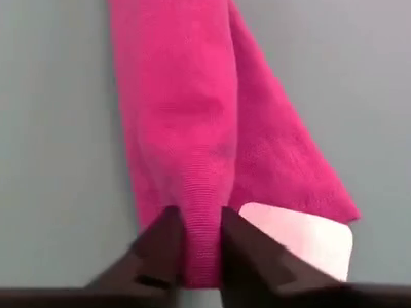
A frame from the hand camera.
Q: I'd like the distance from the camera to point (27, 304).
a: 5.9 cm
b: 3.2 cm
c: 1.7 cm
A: b
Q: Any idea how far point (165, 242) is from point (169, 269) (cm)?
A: 1.1 cm
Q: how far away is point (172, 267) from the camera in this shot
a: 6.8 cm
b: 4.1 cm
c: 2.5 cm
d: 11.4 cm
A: a
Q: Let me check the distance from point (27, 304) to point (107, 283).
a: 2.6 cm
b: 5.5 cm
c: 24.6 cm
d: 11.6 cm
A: a
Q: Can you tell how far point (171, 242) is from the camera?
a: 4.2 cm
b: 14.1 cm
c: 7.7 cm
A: c
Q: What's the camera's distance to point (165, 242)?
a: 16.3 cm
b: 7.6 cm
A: b
